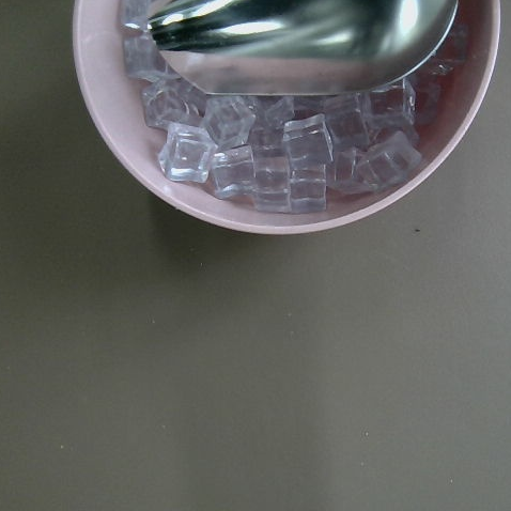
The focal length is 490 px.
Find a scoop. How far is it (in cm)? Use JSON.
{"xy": [271, 46], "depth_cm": 22.9}
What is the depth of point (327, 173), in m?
0.27
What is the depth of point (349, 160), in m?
0.27
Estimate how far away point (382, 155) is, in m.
0.26
